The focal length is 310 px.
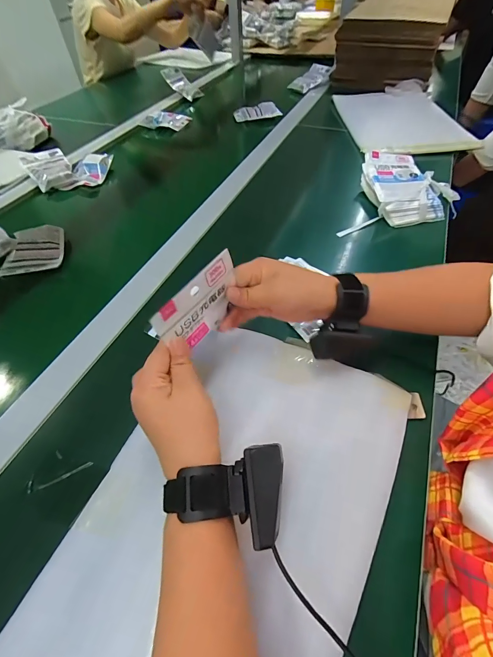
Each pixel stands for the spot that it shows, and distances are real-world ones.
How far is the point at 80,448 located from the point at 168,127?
904 millimetres

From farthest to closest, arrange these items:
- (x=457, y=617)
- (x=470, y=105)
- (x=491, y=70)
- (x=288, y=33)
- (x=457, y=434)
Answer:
(x=288, y=33)
(x=470, y=105)
(x=491, y=70)
(x=457, y=434)
(x=457, y=617)

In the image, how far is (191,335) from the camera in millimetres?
303

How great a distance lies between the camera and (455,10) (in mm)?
1268

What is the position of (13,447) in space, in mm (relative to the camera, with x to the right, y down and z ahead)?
(-263, 134, 352)

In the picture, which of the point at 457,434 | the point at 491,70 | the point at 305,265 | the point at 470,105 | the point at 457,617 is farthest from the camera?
the point at 470,105

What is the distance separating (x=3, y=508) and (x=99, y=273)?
606 mm

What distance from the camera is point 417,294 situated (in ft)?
1.159

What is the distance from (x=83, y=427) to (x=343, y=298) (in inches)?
13.91

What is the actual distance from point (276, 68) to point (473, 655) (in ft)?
6.003

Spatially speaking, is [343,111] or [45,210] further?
[343,111]

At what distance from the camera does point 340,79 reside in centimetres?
104.1

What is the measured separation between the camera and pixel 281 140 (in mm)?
946

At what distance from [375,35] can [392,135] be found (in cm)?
27.4

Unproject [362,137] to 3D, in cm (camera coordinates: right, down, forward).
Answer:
(39.0, -64.0, 104.8)

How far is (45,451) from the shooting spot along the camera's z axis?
1.206 feet

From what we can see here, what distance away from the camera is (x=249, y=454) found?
246mm

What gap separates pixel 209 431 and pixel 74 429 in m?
0.236

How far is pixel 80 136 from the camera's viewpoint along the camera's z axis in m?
1.049

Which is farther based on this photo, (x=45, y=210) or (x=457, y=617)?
(x=45, y=210)

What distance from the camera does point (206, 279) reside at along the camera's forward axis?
282mm

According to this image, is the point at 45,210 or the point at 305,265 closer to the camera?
the point at 305,265

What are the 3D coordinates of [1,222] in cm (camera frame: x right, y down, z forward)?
(-55.6, -24.0, 71.1)
